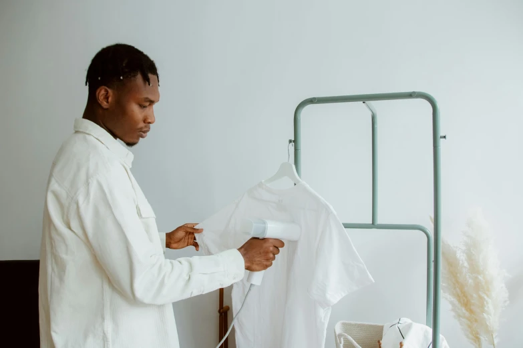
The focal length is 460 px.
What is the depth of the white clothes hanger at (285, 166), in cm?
141.1
